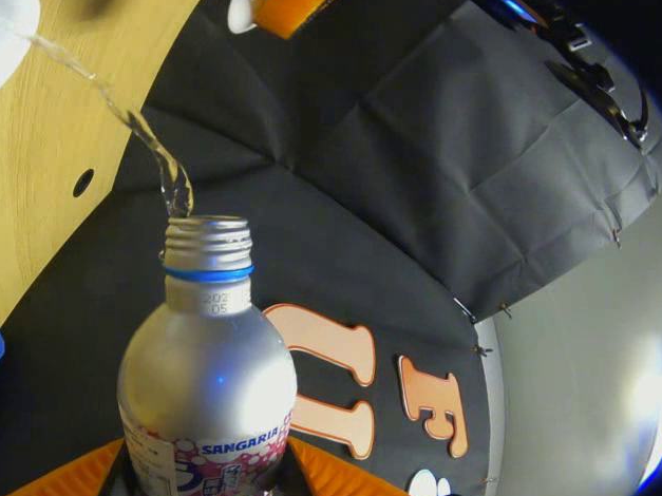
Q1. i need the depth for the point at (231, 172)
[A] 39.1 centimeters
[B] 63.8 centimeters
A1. [B] 63.8 centimeters

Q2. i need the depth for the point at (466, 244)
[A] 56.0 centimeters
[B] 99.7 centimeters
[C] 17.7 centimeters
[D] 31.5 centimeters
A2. [B] 99.7 centimeters

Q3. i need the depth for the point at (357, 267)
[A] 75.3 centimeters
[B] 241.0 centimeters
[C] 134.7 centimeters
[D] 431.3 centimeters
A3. [A] 75.3 centimeters

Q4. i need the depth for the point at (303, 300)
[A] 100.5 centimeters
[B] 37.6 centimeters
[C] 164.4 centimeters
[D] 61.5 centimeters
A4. [D] 61.5 centimeters

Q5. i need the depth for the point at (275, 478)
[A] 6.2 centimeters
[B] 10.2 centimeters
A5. [B] 10.2 centimeters

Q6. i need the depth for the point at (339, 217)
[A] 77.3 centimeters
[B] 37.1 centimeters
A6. [A] 77.3 centimeters

